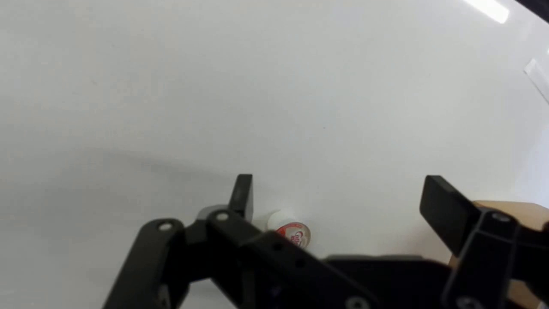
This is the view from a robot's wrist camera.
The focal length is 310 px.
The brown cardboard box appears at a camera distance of 34.5 centimeters.
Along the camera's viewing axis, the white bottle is 27.0 centimeters out.
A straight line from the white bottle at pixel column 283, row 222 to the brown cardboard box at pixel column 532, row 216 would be 28.4 centimeters long.
